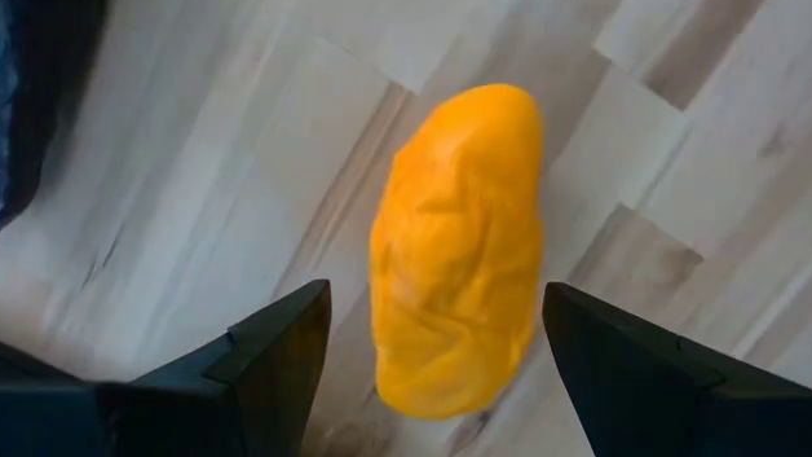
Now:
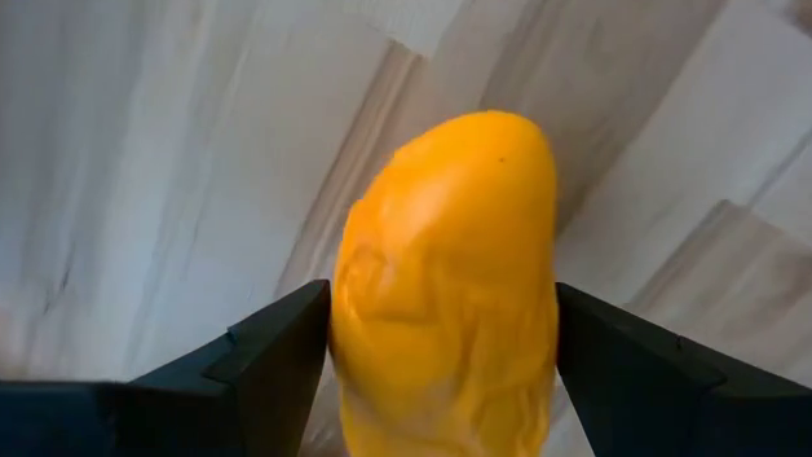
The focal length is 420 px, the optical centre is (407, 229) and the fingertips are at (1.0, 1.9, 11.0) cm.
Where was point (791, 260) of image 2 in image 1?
[672, 254]
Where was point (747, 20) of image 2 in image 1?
[621, 84]
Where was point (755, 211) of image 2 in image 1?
[643, 214]
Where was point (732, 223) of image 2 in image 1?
[628, 222]
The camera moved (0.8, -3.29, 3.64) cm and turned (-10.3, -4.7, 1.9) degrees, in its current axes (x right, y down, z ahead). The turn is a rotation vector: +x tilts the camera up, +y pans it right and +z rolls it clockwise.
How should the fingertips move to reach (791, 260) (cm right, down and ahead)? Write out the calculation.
Same point in image 1: (672, 254)
Lens distortion: small
Corrected for the turn = (672, 254) rotated by (10.3, 4.7, -1.9) degrees = (725, 167)
Parallax in y = 167 − 260 = -93 px
Pixels from centre = 167 − 229 = -62 px
Depth = (focal length × move down − pixels from centre × move ahead) / parallax = (420 × (-3.29) − (-62) × 3.64) / (-93) = (-1381.8 − (-225.68)) / (-93) = -1156.12 / (-93) = 12.4 cm
Right of the camera ≈ 11.5 cm
Down from the camera ≈ 1.0 cm
From the fingertips = (right, down, depth) − fingertips = (11.5, 1.0, 12.4) − (1.0, 1.9, 11.0) = (10.5, -0.9, 1.4) cm
Would closing now pinch that exact spot? no
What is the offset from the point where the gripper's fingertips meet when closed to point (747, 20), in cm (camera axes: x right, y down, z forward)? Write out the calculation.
Same point in image 1: (621, 84)
Lens distortion: small
Corrected for the turn = (621, 84) rotated by (10.3, 4.7, -1.9) degrees = (681, -26)
Parallax in x = 681 − 747 = -66 px
Pixels from centre = 681 − 407 = 274 px
Depth = (focal length × move right − pixels from centre × move ahead) / parallax = (420 × 0.8 − 274 × 3.64) / (-66) = (336 − 997.36) / (-66) = -661.36 / (-66) = 10.0 cm
Right of the camera = (x − centre x) × depth / focal length = (747 − 407) × 10.0 / 420 = 8.1 cm
Down from the camera = (y − centre y) × depth / focal length = (20 − 229) × 10.0 / 420 = -5.0 cm
From the fingertips = (right, down, depth) − fingertips = (8.1, -5.0, 10.0) − (1.0, 1.9, 11.0) = (7.1, -6.9, -1.0) cm
Would closing now pinch that exact spot? no
